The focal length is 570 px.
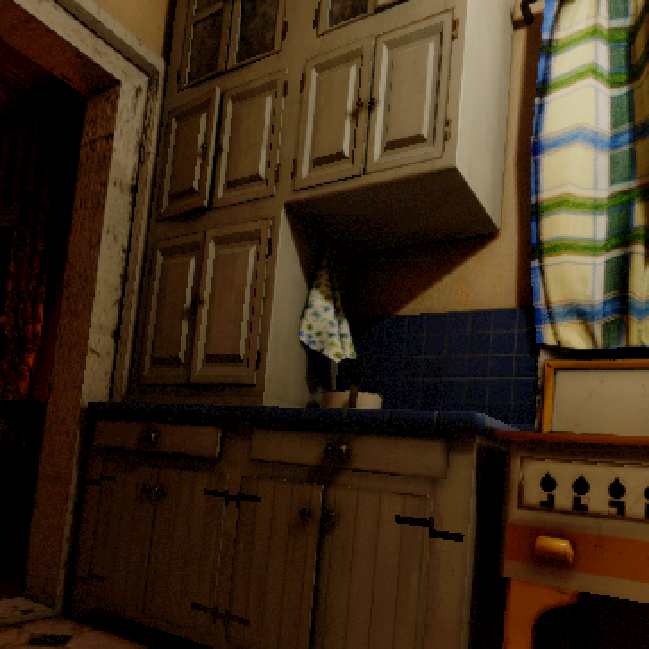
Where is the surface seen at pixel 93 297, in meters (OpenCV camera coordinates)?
(-0.91, -0.09, 2.24)

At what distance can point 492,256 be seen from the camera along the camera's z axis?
2.17m

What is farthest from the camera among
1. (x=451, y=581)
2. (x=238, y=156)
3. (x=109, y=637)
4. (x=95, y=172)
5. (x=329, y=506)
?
(x=95, y=172)

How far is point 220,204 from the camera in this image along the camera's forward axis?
2.24m

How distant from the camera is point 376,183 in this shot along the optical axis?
6.24ft

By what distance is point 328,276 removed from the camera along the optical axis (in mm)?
2218

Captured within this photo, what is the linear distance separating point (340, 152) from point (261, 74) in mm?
555

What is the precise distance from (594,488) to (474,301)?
1038mm

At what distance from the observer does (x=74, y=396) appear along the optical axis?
2166mm

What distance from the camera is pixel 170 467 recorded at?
1845 millimetres

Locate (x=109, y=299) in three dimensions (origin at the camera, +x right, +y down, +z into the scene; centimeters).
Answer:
(-87, -9, 230)

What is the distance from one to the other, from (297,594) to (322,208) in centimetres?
129

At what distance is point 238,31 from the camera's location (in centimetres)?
243

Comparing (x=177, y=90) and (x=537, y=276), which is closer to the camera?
(x=537, y=276)

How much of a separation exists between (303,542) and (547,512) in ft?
2.08

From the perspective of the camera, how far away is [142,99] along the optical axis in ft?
8.37

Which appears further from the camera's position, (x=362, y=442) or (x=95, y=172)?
(x=95, y=172)

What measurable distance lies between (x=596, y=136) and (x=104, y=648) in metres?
2.32

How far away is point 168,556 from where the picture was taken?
175 centimetres

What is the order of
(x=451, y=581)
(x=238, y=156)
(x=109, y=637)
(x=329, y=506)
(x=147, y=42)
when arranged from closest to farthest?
1. (x=451, y=581)
2. (x=329, y=506)
3. (x=109, y=637)
4. (x=238, y=156)
5. (x=147, y=42)

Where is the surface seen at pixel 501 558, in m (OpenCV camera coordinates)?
(0.41, 0.55, 1.29)

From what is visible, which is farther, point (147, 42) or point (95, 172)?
point (147, 42)

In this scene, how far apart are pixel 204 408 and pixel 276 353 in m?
0.33
